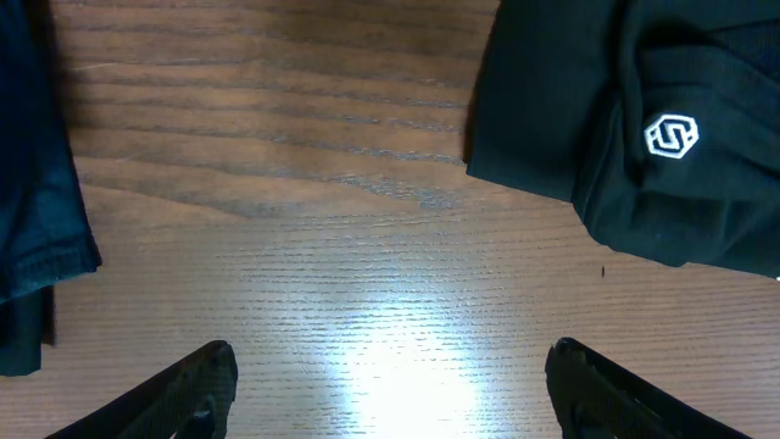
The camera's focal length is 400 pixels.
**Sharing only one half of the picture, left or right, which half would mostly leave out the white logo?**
left

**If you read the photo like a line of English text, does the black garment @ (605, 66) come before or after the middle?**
after

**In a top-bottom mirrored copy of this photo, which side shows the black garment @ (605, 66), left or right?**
right

